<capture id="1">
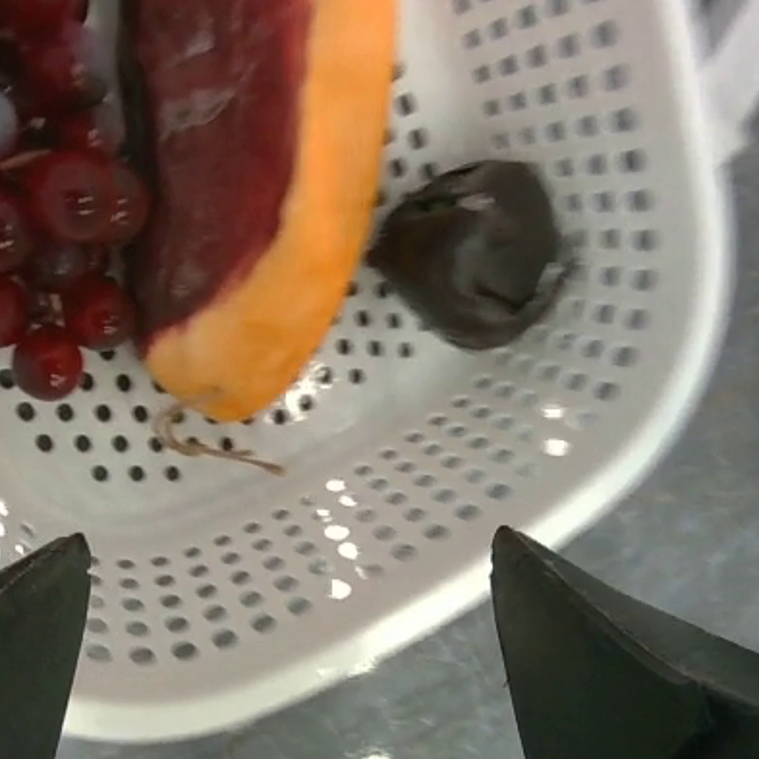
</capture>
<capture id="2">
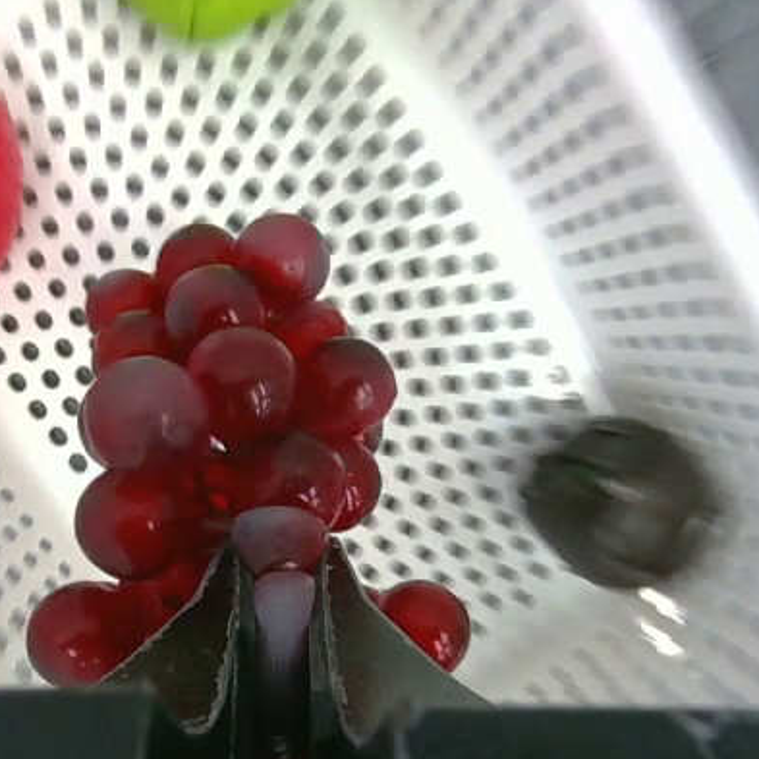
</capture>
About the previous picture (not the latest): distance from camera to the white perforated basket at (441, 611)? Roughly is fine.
Approximately 21 cm

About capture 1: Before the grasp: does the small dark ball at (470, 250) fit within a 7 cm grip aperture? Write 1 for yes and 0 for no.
1

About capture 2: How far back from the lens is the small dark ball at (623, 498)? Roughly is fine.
Approximately 24 cm

